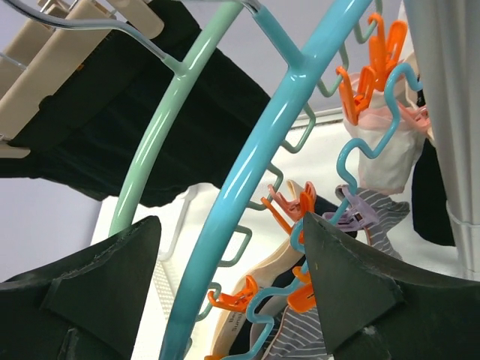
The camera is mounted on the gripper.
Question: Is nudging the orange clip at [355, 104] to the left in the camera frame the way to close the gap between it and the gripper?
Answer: Yes

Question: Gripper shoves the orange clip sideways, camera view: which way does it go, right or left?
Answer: Right

